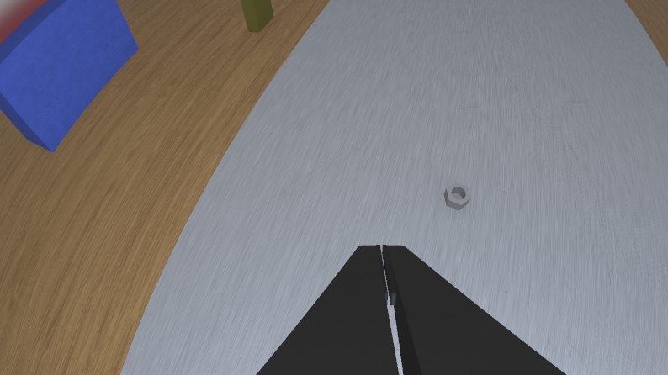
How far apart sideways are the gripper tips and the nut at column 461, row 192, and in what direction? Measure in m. Right 0.064 m
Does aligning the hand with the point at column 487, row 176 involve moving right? Yes
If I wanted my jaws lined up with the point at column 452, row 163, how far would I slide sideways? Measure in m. Right 0.062 m
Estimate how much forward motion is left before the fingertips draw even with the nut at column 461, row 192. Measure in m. 0.097 m
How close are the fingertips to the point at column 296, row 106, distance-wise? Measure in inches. 7.2 in
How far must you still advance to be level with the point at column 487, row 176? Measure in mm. 111 mm
